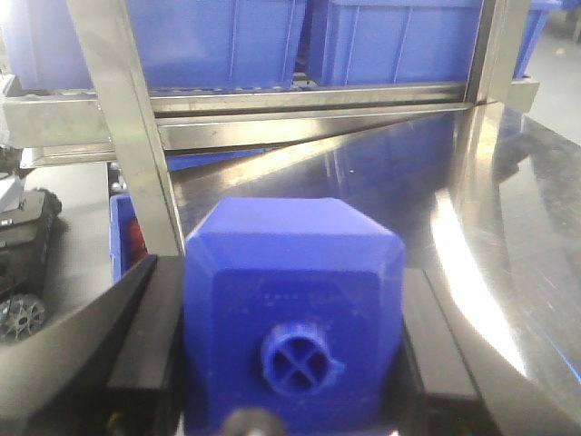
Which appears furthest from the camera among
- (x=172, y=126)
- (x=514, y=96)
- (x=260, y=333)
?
(x=514, y=96)

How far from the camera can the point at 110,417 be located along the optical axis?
71 mm

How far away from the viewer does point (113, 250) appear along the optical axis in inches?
37.99

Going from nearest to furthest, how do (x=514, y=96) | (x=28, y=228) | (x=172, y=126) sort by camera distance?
1. (x=172, y=126)
2. (x=514, y=96)
3. (x=28, y=228)

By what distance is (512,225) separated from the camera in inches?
20.96

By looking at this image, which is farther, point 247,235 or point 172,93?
point 172,93

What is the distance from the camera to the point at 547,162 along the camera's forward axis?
25.43 inches

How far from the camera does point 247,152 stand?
28.12 inches

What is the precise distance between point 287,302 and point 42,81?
676 mm

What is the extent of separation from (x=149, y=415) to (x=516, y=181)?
0.639 m

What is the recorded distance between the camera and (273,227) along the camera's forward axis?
3.42 inches

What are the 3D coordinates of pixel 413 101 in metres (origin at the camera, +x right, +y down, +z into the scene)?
(0.241, -0.175, 0.816)

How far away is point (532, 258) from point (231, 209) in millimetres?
481

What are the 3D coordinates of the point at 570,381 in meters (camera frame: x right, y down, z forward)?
(0.236, 0.149, 0.365)

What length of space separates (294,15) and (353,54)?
0.386ft

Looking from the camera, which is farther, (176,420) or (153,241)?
(153,241)

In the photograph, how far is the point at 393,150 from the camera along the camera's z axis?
2.300 ft

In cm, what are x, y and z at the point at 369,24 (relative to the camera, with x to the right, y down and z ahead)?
(14.7, -28.4, 74.0)

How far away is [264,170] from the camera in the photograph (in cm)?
66.9

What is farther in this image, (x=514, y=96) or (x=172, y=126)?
(x=514, y=96)

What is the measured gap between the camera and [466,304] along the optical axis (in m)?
0.436

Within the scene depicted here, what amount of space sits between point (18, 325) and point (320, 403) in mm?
1551

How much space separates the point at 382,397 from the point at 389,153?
63.5cm
